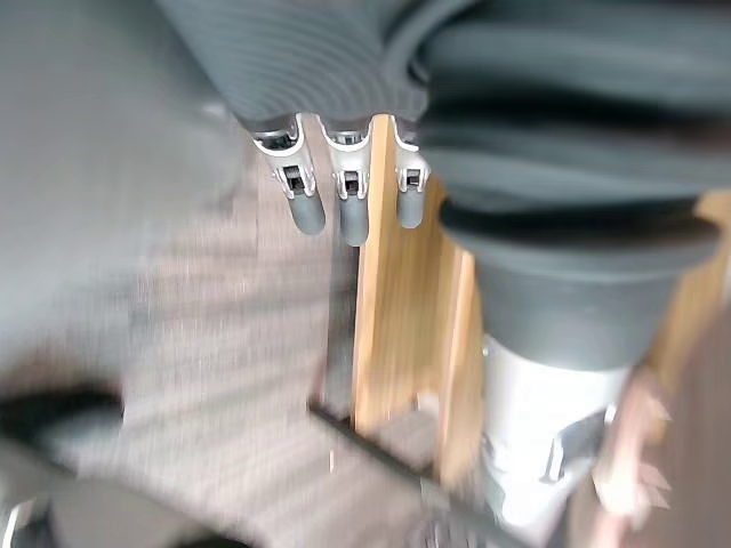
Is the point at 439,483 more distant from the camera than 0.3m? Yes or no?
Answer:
Yes
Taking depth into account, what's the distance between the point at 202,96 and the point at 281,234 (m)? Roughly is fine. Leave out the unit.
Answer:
0.40
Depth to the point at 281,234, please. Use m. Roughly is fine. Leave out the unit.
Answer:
0.54
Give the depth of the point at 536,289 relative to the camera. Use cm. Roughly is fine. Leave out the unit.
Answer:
7
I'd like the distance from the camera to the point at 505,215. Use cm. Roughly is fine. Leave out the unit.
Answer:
7
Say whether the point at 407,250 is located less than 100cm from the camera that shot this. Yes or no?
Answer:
Yes
